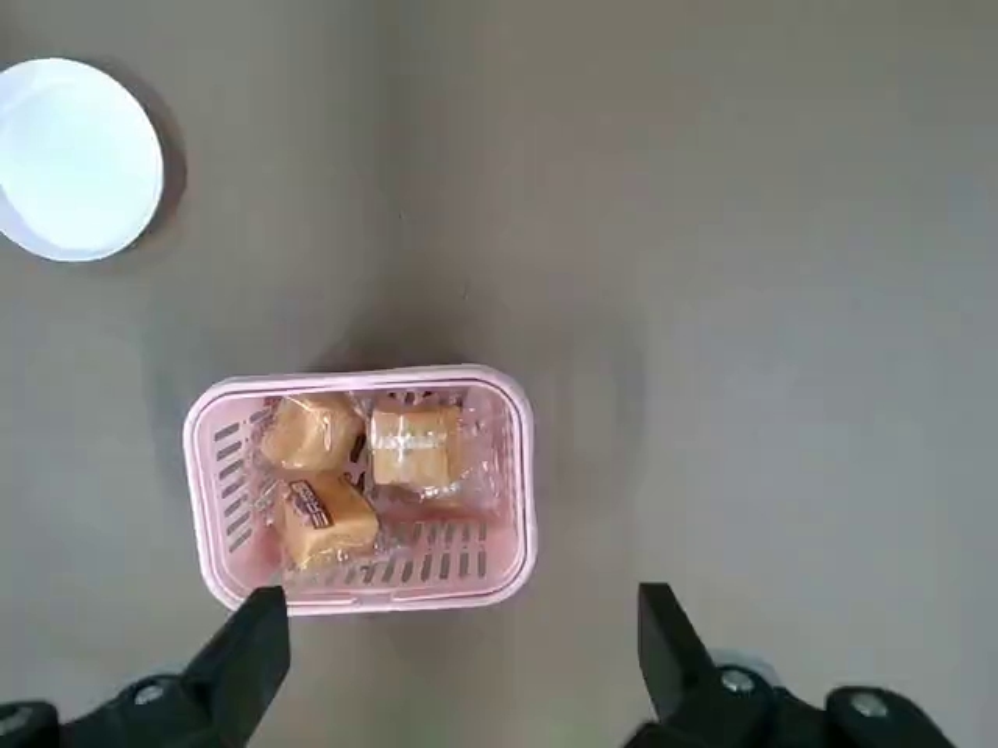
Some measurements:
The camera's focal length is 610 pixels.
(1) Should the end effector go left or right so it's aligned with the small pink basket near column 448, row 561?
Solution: left
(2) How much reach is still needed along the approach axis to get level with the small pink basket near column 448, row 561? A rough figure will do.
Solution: 0.39 m
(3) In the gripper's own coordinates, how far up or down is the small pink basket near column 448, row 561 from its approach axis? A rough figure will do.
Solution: 0.16 m down
